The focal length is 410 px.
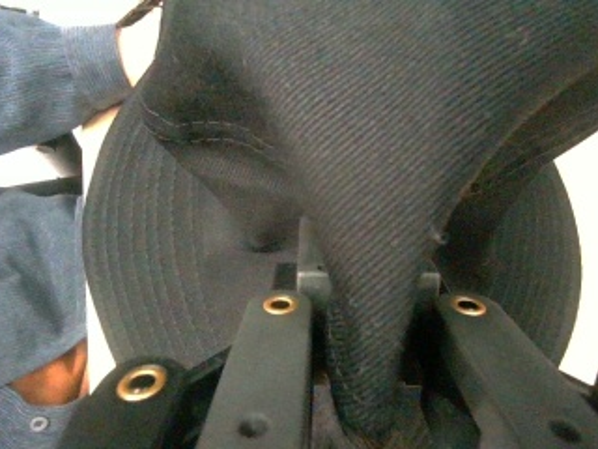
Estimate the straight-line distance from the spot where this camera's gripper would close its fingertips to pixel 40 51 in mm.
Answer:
387

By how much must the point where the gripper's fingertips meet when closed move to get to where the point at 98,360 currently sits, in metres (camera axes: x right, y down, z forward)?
(-0.191, 0.113, 0.252)

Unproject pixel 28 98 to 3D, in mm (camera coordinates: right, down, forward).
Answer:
(-250, -117, 380)

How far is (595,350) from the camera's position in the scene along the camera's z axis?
0.355 m

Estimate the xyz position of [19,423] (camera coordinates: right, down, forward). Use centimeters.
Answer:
(-23.5, 16.8, 34.5)

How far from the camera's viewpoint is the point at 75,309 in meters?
0.404

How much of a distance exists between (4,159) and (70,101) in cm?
27.2

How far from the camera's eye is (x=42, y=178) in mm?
582

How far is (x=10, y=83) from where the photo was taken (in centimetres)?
37.4

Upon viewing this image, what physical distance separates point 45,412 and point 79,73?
30.0cm

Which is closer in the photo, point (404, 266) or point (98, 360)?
point (404, 266)

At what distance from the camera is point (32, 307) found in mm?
383

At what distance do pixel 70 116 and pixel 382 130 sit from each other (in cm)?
43.2

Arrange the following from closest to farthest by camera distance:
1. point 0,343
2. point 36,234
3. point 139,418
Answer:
point 139,418
point 0,343
point 36,234

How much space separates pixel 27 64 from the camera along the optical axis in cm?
36.7

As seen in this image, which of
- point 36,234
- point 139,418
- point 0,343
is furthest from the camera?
point 36,234

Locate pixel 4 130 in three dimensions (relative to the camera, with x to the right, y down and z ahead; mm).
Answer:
(-284, -91, 397)

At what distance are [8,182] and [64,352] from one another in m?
0.321

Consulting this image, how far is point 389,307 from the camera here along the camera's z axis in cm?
6.4

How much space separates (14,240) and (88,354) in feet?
0.467

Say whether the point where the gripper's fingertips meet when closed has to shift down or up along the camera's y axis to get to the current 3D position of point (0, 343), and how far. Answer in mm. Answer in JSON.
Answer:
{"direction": "down", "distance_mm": 95}

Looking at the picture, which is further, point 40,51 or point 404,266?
point 40,51

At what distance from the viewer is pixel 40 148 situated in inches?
22.05

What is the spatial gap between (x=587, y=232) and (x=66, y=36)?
0.522 m

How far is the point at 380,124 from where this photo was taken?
6.1 centimetres

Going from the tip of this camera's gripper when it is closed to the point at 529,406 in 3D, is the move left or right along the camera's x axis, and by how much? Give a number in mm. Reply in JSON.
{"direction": "right", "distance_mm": 19}
